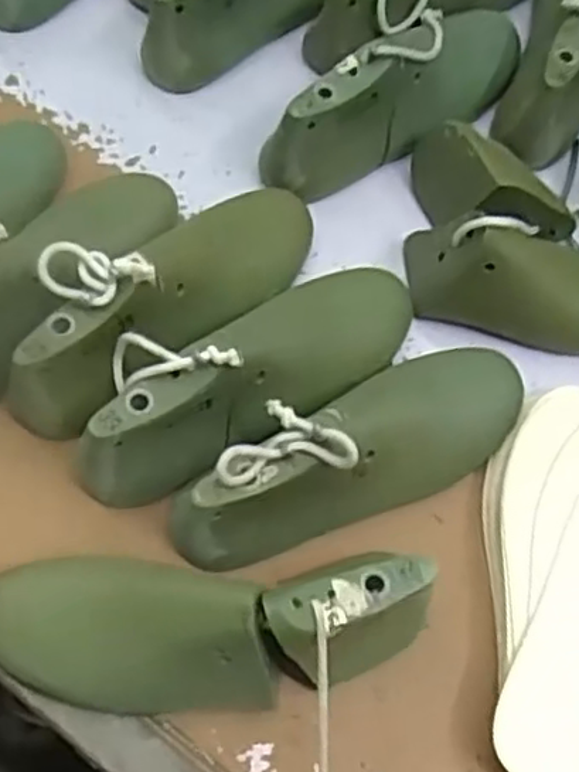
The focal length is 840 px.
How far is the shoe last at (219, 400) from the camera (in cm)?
53.1
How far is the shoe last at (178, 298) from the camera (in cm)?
55.4
